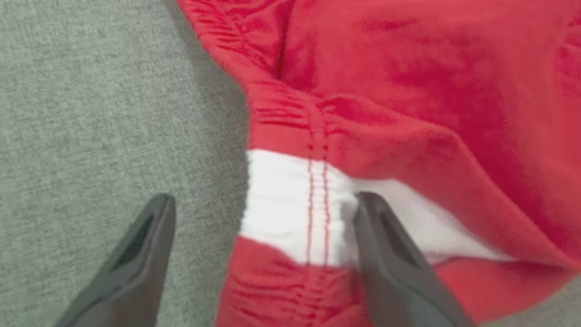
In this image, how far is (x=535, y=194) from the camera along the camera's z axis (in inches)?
4.80

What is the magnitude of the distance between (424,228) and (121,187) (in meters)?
0.083

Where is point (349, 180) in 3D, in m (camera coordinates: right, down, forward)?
(0.015, 0.004, 0.115)

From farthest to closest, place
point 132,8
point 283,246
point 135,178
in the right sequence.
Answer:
1. point 132,8
2. point 135,178
3. point 283,246

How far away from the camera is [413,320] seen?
0.075 meters

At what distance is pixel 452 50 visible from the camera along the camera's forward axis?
123 millimetres

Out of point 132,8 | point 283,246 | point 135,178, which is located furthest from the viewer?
point 132,8

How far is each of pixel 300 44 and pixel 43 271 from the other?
0.095 metres

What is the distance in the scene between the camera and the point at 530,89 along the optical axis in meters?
0.121

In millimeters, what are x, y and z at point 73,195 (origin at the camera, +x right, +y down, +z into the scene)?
(-59, 9, 120)

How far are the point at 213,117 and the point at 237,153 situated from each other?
0.046ft

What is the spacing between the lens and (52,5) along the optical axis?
146mm

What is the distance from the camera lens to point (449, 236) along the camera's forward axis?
0.402ft

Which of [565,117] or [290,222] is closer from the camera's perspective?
[290,222]

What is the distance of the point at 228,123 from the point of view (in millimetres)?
141

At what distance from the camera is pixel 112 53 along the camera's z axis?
0.467 ft

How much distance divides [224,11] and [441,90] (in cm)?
7.3

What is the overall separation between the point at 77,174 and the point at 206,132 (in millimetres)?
39

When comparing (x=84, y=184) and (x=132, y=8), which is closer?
(x=84, y=184)

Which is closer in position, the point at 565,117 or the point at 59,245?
the point at 59,245

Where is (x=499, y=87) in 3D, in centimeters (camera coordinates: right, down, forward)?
(5.3, -1.9, 12.0)

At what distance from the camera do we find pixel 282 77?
0.139 m
